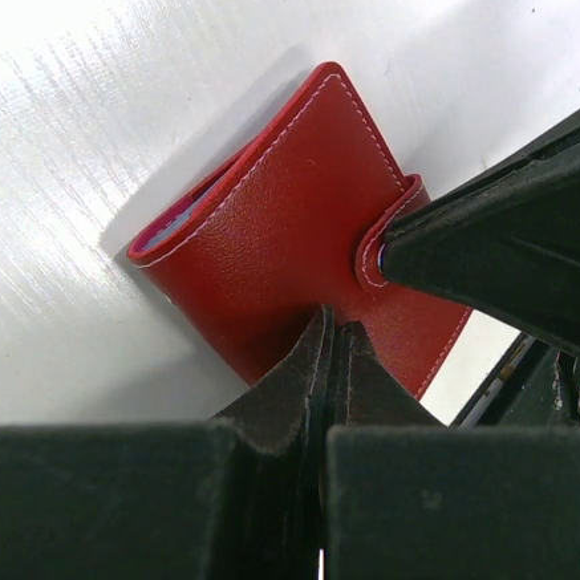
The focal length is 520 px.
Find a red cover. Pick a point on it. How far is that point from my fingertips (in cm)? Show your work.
Where the fingertips would meet: at (343, 333), depth ≈ 14.9 cm
Red cover: at (275, 238), depth ≈ 13.1 cm
Forward = object depth - fingertip depth = 13.1 - 14.9 = -1.8 cm
Right of the fingertips ≈ -1.6 cm
Down from the fingertips ≈ -2.6 cm
Straight-line distance = sqrt(forward^2 + right^2 + down^2) = sqrt((-1.8)^2 + (-1.6)^2 + (-2.6)^2) = 3.5 cm
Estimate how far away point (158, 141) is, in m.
0.122
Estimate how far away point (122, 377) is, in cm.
12.4
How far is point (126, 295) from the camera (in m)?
0.122
